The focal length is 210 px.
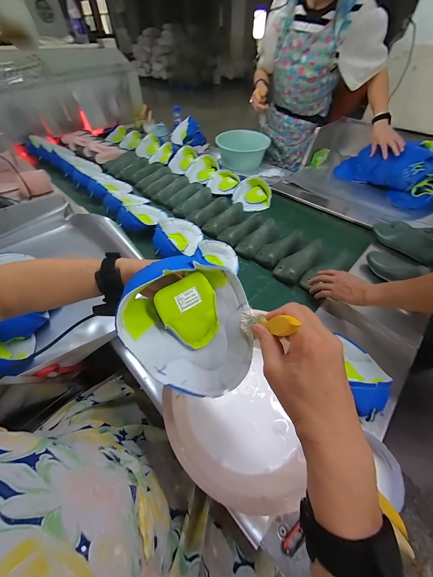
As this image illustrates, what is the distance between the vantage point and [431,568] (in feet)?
2.547

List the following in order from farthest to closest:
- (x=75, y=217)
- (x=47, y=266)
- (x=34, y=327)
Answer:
1. (x=75, y=217)
2. (x=34, y=327)
3. (x=47, y=266)

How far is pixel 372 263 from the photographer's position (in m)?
0.725

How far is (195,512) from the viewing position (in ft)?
1.263

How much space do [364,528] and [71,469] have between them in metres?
0.273

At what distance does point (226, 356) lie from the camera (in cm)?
32.9

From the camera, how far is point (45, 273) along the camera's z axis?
12.11 inches

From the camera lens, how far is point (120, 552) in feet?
0.647

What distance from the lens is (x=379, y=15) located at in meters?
0.811

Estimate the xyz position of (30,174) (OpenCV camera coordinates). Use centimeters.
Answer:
(-101.5, -62.5, 116.5)

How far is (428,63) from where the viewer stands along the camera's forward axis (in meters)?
1.032

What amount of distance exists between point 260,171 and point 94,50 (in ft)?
5.150

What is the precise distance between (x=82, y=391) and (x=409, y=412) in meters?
0.870

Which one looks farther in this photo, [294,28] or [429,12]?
[429,12]

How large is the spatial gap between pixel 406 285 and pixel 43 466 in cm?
62.6

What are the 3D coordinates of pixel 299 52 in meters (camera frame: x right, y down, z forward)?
(0.357, -1.022, 0.921)

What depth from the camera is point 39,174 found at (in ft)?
3.901

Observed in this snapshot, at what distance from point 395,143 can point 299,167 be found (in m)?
0.452

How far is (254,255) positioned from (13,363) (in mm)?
731

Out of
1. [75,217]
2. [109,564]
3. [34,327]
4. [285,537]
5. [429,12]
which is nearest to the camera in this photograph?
[109,564]

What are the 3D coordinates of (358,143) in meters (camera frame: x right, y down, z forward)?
(0.929, -0.945, 1.391)

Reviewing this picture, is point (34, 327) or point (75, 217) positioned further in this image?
point (75, 217)

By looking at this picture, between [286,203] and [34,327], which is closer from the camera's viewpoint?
[34,327]
